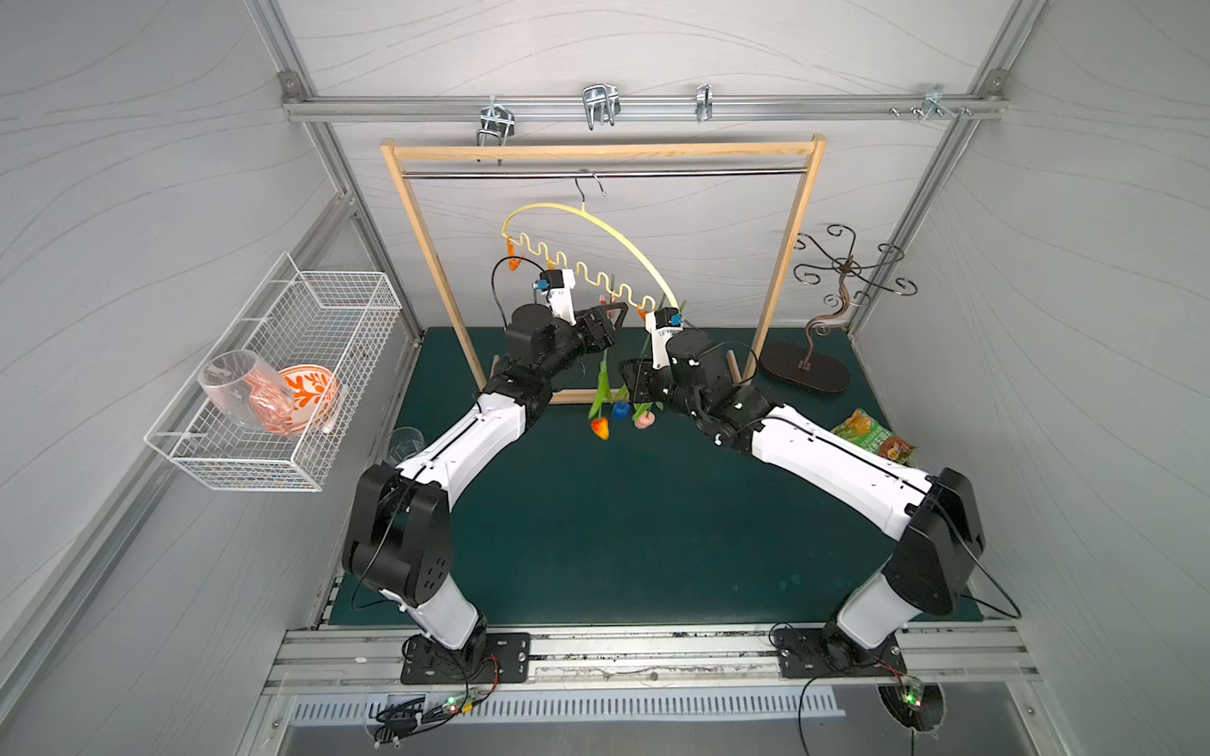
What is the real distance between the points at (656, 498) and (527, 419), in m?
0.403
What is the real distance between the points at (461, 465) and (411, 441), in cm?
52.8
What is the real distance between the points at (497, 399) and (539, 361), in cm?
8.0
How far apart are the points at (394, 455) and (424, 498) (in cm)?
56.7
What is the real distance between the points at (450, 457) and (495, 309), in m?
0.211
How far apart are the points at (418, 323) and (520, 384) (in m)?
0.738
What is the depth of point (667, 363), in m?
0.604
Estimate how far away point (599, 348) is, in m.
0.731
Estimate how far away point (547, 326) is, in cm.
63.7
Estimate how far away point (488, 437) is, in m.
0.557
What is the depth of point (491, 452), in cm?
57.3
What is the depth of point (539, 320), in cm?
64.0
